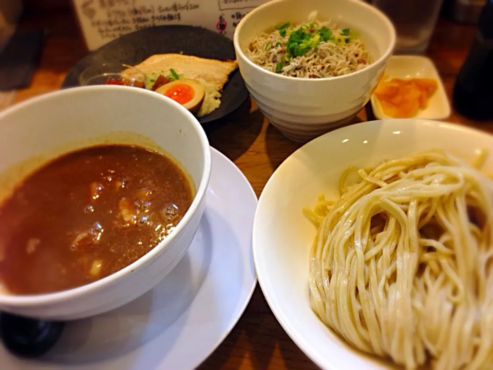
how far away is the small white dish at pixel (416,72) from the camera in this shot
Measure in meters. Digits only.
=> 0.597
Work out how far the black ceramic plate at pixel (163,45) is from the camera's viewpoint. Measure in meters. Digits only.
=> 0.621
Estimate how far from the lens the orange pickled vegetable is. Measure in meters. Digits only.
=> 0.554
